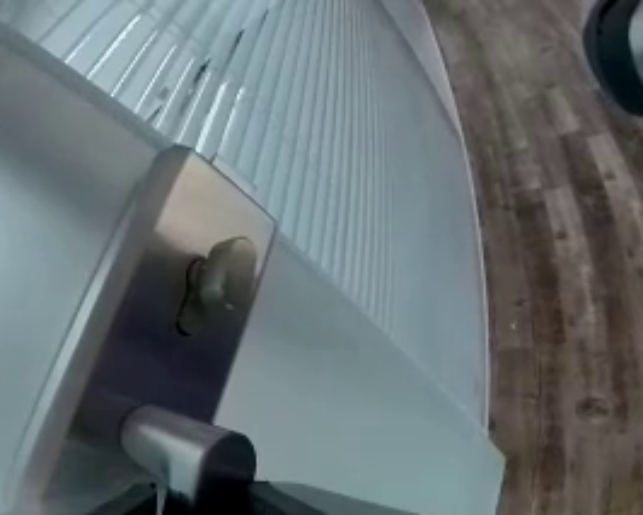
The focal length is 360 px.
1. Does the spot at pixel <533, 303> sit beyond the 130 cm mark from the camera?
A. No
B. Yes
A. No
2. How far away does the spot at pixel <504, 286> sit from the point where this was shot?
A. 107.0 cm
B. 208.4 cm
A. 107.0 cm
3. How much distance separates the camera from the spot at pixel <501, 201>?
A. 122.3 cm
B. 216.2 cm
A. 122.3 cm
